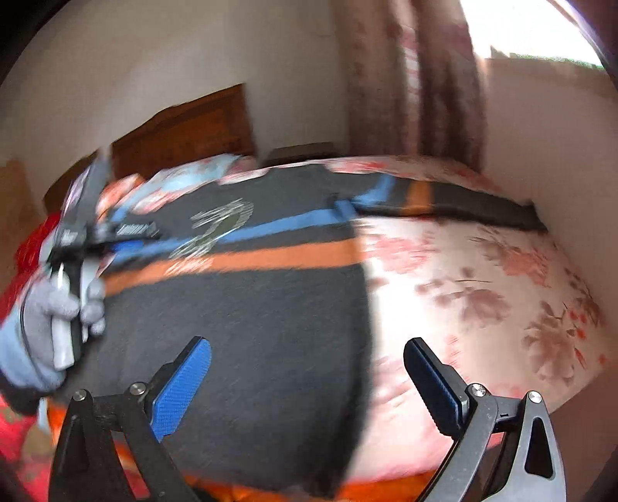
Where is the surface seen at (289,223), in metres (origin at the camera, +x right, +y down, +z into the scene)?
(-0.025, -0.061, 0.316)

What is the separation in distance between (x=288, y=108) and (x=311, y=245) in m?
1.747

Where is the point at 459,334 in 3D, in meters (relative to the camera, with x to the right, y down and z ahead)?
(0.128, 0.055, 0.166)

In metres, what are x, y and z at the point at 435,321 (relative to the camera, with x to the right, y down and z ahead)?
(0.110, 0.046, 0.180)

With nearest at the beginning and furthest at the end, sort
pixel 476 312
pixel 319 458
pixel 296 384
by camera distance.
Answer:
pixel 319 458 → pixel 296 384 → pixel 476 312

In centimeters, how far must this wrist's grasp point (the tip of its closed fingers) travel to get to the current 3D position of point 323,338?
5.4

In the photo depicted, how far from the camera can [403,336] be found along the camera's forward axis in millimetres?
177

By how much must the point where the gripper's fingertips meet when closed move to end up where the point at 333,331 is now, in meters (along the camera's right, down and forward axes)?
(0.020, 0.013, 0.052)

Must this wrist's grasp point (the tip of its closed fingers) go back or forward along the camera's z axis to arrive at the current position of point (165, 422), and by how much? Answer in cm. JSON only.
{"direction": "back", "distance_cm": 7.0}

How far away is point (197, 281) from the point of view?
25.4 cm

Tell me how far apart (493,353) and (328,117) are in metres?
1.874

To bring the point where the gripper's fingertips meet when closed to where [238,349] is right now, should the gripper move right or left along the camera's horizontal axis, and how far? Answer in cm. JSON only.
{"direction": "left", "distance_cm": 5.8}

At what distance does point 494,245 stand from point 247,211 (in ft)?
1.210

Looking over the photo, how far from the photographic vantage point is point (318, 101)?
1.479m

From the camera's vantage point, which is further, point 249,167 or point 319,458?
point 249,167

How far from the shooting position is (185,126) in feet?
4.972

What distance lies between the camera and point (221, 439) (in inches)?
4.92

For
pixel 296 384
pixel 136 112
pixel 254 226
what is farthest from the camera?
pixel 136 112

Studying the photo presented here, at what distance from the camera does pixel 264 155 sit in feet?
5.863

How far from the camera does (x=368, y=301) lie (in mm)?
196

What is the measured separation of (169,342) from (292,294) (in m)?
0.130

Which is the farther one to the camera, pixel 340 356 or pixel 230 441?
pixel 340 356

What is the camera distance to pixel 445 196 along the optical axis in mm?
325

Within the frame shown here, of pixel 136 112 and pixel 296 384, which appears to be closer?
pixel 296 384

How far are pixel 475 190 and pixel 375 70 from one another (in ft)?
2.175

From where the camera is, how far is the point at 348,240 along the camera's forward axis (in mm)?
265

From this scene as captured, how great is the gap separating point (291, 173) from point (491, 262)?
40.3 cm
